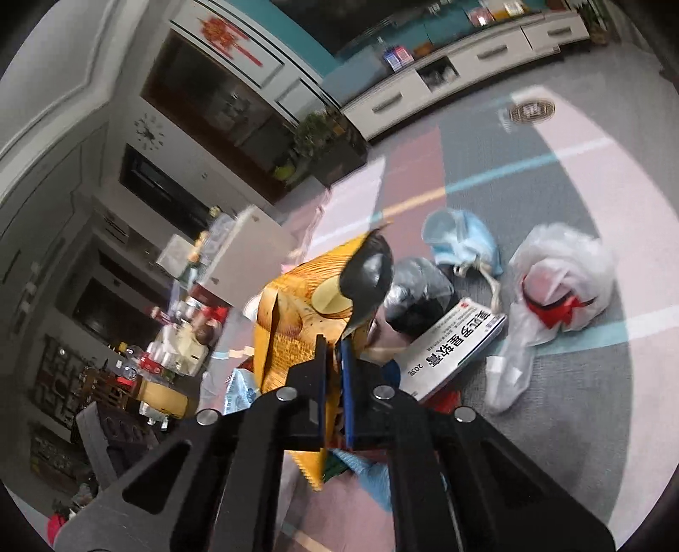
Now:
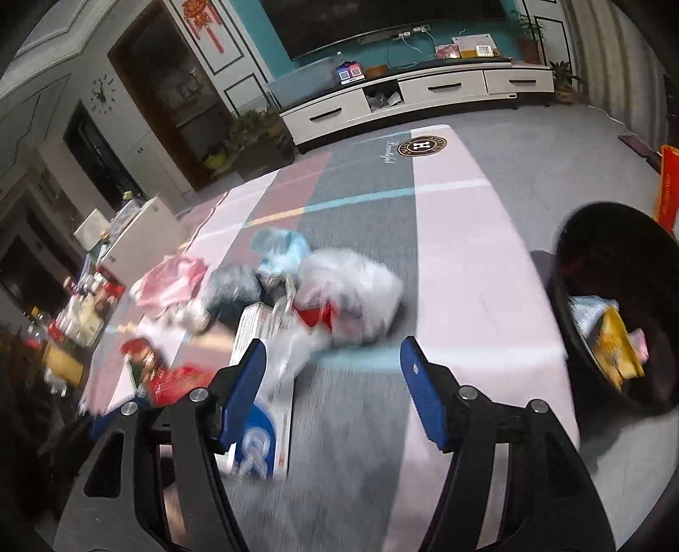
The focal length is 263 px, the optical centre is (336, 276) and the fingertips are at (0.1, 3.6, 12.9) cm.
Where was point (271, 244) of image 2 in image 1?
[446, 230]
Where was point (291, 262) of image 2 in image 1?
[481, 246]
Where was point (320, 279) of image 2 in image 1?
[558, 264]
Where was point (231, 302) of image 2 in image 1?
[421, 303]
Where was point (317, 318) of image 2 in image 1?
[562, 311]
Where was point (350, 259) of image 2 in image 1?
[569, 236]
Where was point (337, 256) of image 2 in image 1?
[555, 235]
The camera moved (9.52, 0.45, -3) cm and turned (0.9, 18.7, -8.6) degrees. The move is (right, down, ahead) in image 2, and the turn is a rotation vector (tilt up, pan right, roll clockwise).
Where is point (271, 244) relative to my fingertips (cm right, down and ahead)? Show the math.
Match in image 1: (446, 230)
Lens distortion: too large to triangulate
Depth by eye ≈ 25.6 cm
Right of the camera ≈ -6.5 cm
Down from the camera ≈ -3.2 cm
Offset = (right, down, depth) − fingertips = (-6.5, -3.2, 25.6) − (0.1, 3.6, 12.9) = (-6.6, -6.8, 12.7) cm
Between the fingers? no
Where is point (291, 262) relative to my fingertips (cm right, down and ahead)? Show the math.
Match in image 1: (481, 246)
Lens distortion: too large to triangulate
Depth by eye ≈ 24.9 cm
Right of the camera = (x − centre x) × depth ÷ focal length = (291 − 336) × 24.9 ÷ 263 = -4.3 cm
Down from the camera = (y − centre y) × depth ÷ focal length = (262 − 276) × 24.9 ÷ 263 = -1.3 cm
Offset = (right, down, depth) − fingertips = (-4.3, -1.3, 24.9) − (0.1, 3.6, 12.9) = (-4.4, -4.9, 12.0) cm
Between the fingers? no
